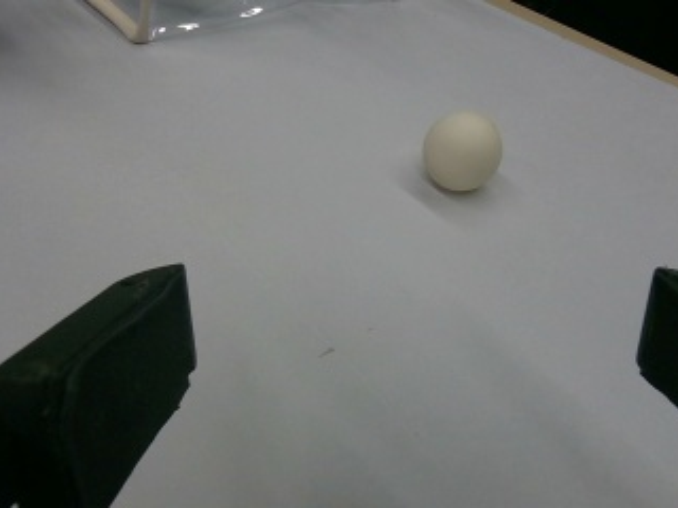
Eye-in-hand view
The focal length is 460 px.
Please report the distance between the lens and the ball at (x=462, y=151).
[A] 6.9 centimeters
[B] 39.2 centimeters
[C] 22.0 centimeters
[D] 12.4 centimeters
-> C
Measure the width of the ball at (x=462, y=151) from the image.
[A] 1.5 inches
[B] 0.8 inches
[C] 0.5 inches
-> A
